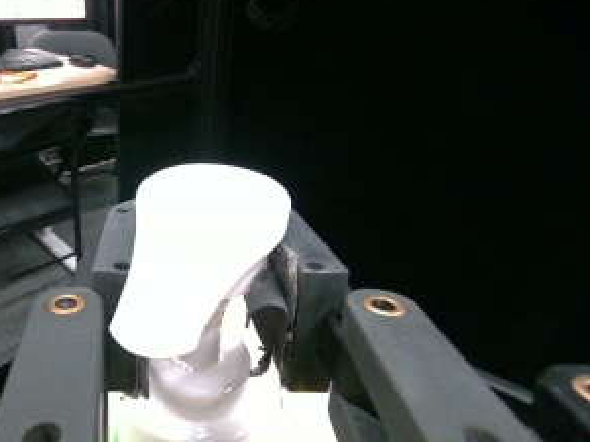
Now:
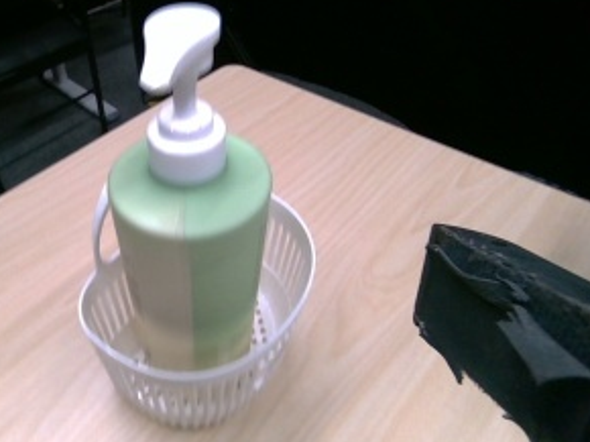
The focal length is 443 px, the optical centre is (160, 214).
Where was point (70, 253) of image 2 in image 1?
out of view
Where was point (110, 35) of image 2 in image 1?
[99, 193]
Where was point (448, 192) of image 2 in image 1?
out of view
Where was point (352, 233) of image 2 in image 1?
out of view
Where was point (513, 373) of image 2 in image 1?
on the gripper
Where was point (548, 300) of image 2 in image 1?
on the gripper
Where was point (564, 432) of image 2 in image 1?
on the gripper
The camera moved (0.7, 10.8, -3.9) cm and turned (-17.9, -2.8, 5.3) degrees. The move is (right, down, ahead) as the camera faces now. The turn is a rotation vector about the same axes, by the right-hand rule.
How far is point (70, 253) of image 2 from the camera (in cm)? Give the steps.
Match in image 1: out of view, so can't triangulate
Depth by eye ≈ 43.2 cm
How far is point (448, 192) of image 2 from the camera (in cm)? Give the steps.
Match in image 1: out of view, so can't triangulate
Depth by eye ≈ 44.1 cm
